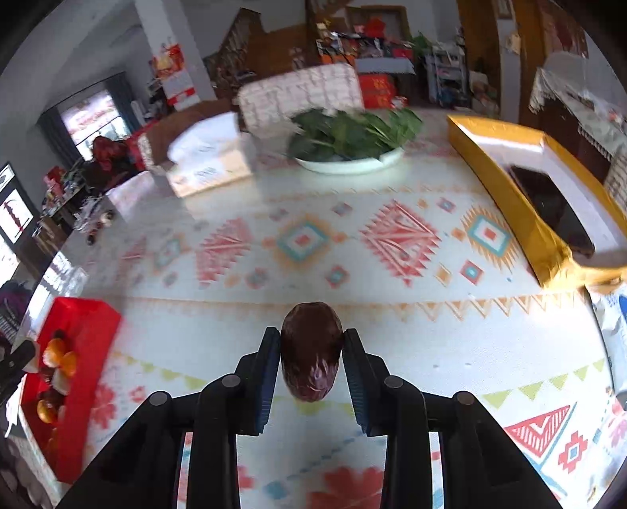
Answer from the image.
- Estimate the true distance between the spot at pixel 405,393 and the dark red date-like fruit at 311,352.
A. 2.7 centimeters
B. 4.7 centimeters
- B
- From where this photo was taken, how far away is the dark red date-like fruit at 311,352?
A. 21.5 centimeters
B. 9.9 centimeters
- B
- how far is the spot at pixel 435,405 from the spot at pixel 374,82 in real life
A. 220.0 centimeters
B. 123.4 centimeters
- A
